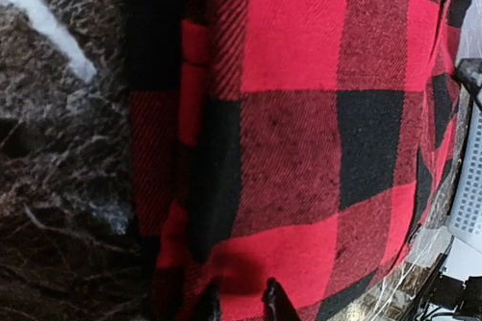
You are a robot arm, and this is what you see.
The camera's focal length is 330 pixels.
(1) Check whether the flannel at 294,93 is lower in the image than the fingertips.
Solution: no
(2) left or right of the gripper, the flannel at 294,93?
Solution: right
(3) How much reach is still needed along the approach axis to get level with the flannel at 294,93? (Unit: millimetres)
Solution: 15 millimetres
